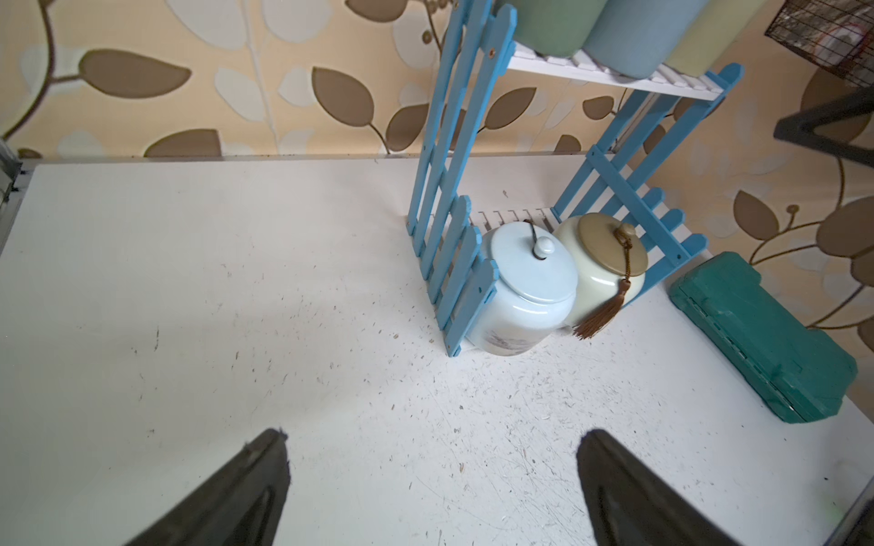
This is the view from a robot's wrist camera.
- How far forward is the sage green canister seen at (x=553, y=23), measured from the fingertips along where the gripper points? Say it as you would aloud.
- Twenty centimetres
- How much should the hand move up or down, in its own frame, to line up with the sage green canister seen at (x=553, y=23)? Say it as you would aloud.
- Up by fourteen centimetres
- What lateral offset separates the sage green canister seen at (x=553, y=23) from the gripper's fingertips? Say it as you would aloud.
- Right by eight centimetres
